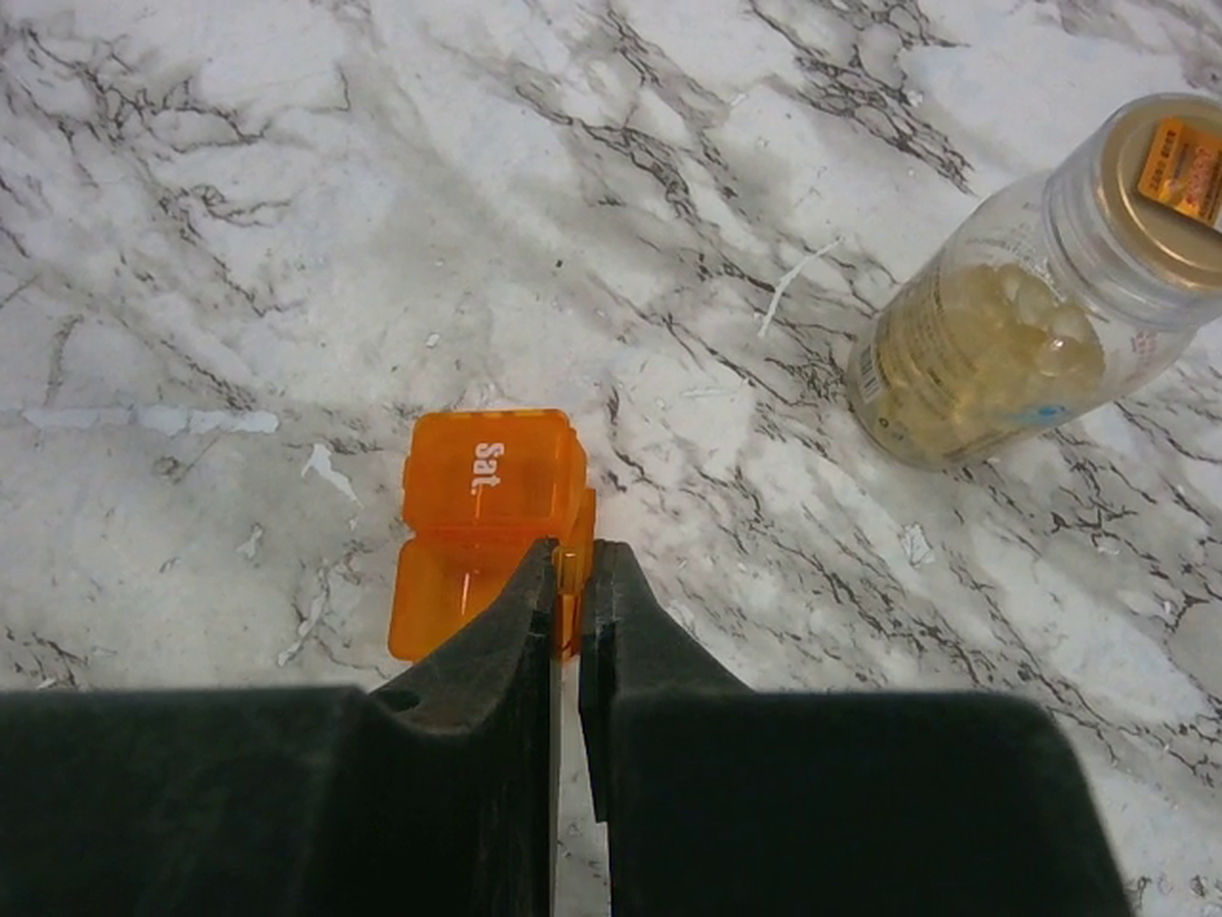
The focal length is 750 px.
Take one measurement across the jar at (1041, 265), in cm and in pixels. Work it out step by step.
True size ≈ 4.8 cm
Endpoints: (994, 195), (1127, 393)
Apparent size = √((1127 − 994)² + (393 − 195)²) = 239 px
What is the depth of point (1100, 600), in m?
0.202
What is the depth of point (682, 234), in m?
0.220
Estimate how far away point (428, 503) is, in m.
0.170
